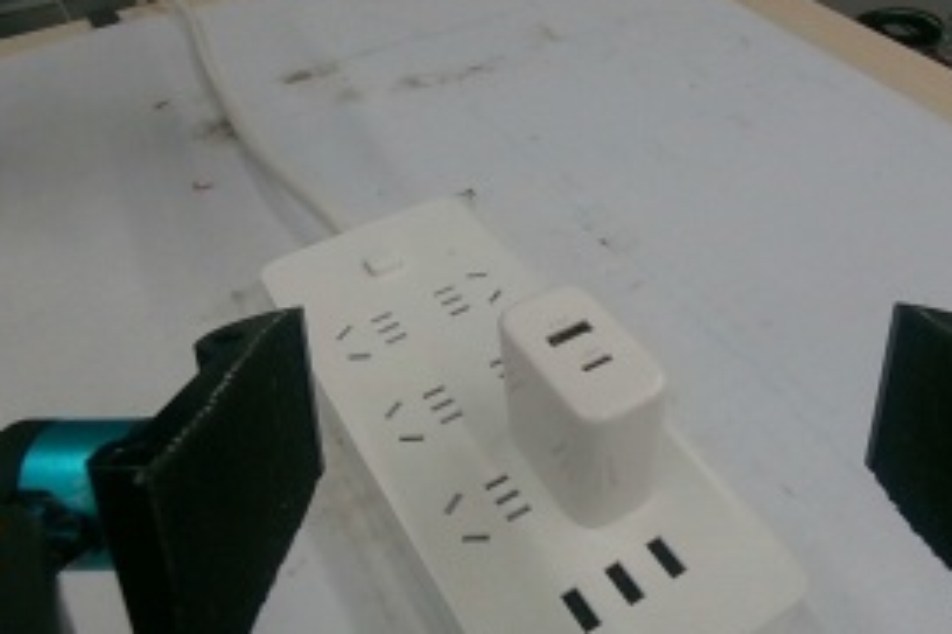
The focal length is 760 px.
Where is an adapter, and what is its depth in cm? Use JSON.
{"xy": [582, 380], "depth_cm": 18.5}
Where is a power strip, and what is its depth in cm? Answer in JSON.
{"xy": [610, 618], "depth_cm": 19.7}
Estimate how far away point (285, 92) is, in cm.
44.6
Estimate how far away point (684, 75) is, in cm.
44.1
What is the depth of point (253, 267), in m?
0.341
